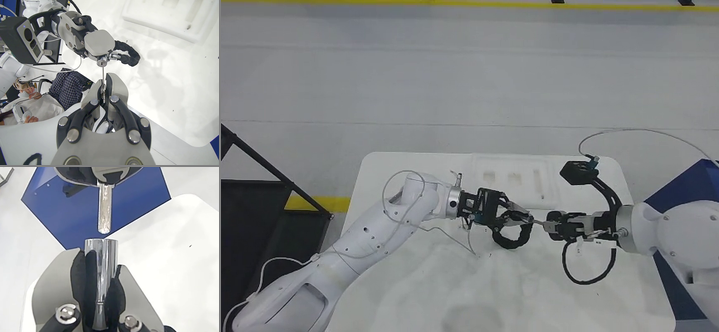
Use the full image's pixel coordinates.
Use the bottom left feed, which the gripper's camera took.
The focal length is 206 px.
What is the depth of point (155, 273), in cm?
46.4
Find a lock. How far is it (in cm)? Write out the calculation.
Location: (102, 272)
Edge pixels: (101, 238), (101, 330)
Apparent span = 330 − 238 = 92 px
Actual span ≈ 4.8 cm
Distance = focal length × actual span / apparent span = 206 × 4.8 / 92 = 10.7 cm
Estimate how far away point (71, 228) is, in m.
0.695
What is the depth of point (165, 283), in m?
0.434
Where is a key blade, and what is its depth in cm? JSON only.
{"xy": [105, 209], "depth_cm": 13.0}
